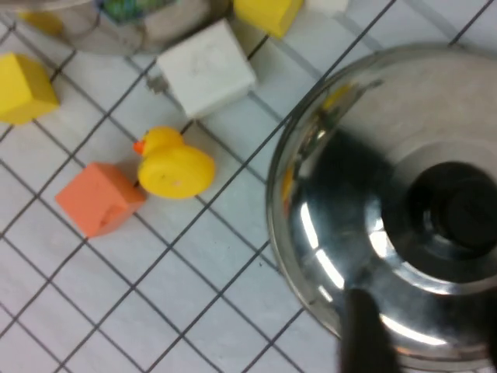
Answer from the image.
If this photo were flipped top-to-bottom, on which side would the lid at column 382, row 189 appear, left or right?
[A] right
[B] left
[A]
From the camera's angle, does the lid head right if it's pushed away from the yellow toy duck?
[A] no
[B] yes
[B]
